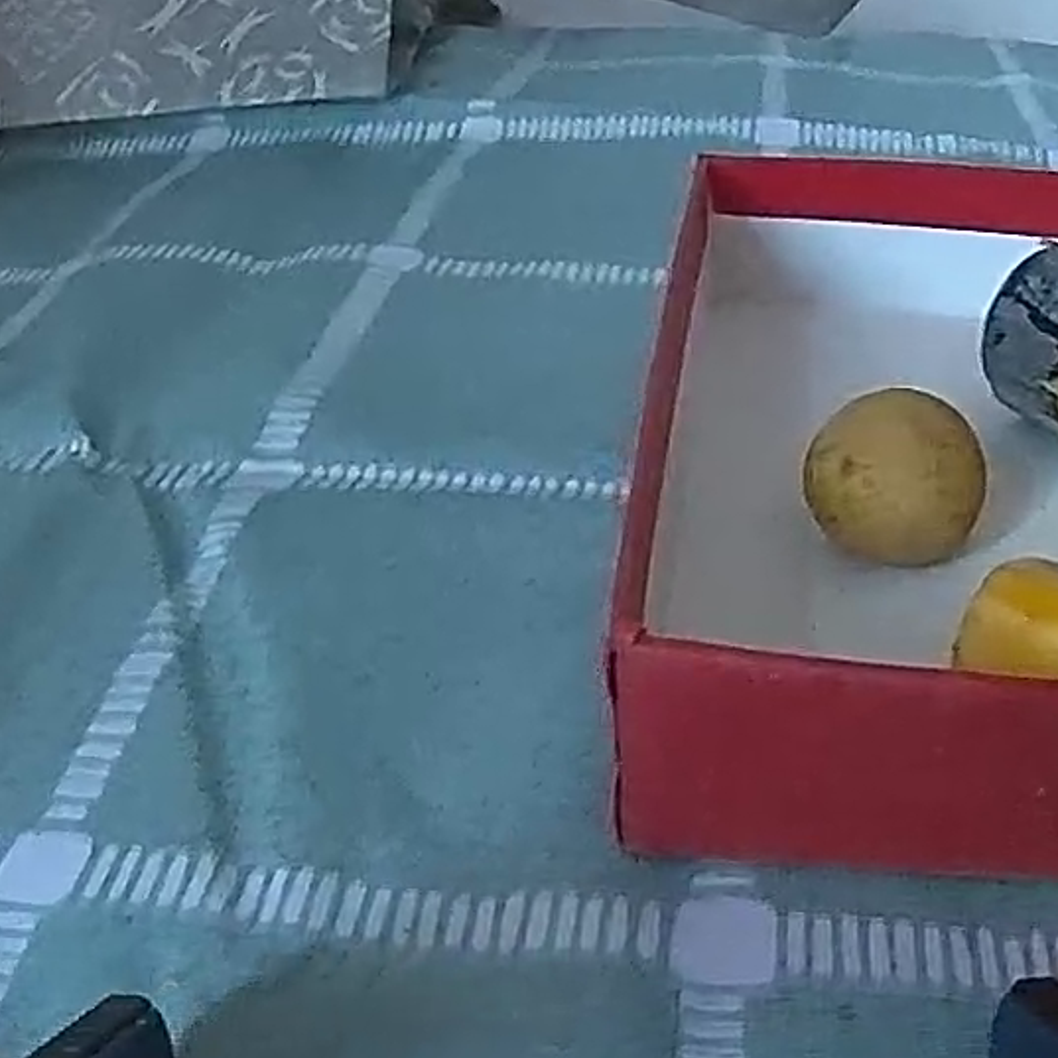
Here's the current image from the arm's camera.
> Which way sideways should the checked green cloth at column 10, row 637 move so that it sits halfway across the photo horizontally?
right
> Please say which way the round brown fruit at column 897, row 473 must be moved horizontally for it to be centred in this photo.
left
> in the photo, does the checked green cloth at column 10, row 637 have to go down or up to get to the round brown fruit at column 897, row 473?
up
